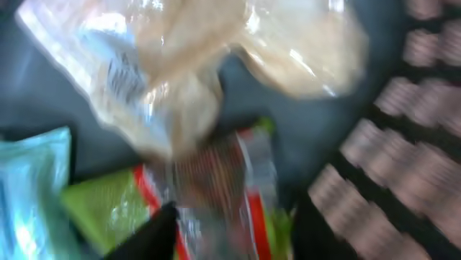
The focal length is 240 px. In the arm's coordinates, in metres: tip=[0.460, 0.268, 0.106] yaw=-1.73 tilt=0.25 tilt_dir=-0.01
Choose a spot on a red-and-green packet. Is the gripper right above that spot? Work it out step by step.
Red-and-green packet: at (241, 181)
Going straight down, the gripper lands at: (232, 164)
Error right in the image ≈ 0.006 m
Error up in the image ≈ -0.010 m
Image right, in the arm's axes = (cos(yaw), sin(yaw)) = (cos(-1.73), sin(-1.73)) = (-0.159, -0.987)
Image up, in the arm's axes = (-sin(yaw), cos(yaw)) = (0.987, -0.159)
Move = error right × image right + error up × image up = 0.006 × (-0.159, -0.987) + (-0.010) × (0.987, -0.159) = (-0.011, -0.004) m
Goal = tip + move = (0.460, 0.268) + (-0.011, -0.004) = (0.449, 0.264) m
Length of the move = √((-0.011)² + (-0.004)²) = 0.012 m
Lined up (within 0.02 m)? 0.012 < 0.02, so yes
